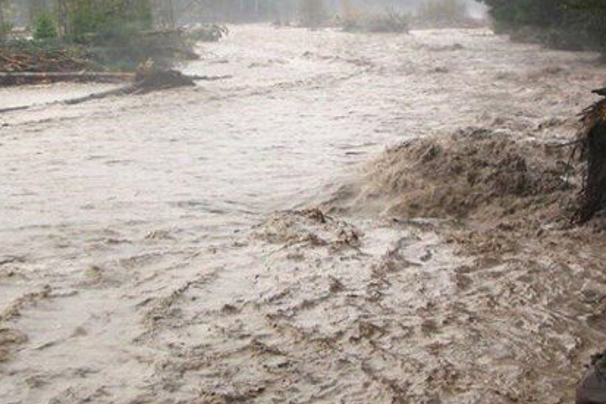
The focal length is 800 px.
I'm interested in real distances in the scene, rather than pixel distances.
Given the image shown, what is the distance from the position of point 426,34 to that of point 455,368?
47.7 m

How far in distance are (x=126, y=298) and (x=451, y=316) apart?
8.28 ft

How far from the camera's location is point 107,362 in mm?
5243

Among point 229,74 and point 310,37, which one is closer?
point 229,74

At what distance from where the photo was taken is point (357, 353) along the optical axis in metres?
5.27

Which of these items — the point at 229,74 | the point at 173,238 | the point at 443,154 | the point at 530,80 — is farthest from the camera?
the point at 229,74

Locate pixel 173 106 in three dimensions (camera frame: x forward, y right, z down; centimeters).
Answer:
(1821, -291, -216)

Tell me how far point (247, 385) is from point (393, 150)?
20.2ft

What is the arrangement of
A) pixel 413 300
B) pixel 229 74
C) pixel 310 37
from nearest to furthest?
pixel 413 300, pixel 229 74, pixel 310 37

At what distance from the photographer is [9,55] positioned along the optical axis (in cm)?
2428

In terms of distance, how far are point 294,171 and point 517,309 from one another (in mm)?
5594

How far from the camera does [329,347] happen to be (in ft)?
17.6

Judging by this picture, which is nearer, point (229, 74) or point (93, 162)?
point (93, 162)

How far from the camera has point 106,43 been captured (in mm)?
27918

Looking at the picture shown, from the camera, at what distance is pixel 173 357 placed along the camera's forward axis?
5.27 m

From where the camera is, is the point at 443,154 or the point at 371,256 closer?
the point at 371,256

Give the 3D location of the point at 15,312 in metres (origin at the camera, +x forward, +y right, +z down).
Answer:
(6.02, -2.11, 0.81)

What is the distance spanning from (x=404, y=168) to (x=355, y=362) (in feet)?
15.5

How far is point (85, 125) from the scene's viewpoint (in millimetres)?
15412

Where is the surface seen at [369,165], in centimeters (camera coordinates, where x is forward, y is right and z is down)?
(1055, 88, -49)

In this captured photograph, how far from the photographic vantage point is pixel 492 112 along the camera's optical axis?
1482 centimetres

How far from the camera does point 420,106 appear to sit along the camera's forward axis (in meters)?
16.8

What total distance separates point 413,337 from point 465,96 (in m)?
13.1
